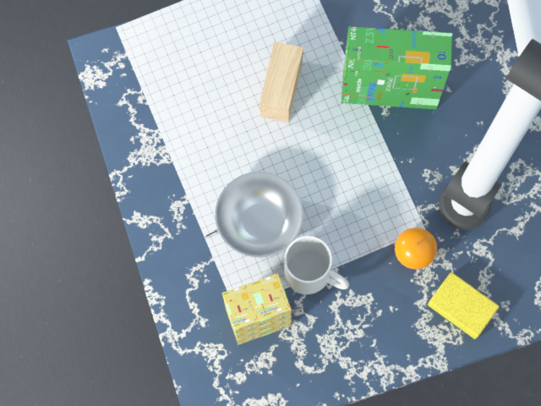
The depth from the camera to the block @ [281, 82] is 2.31 meters.
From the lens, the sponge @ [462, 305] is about 2.26 meters away.
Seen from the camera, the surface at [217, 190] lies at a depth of 2.35 meters.
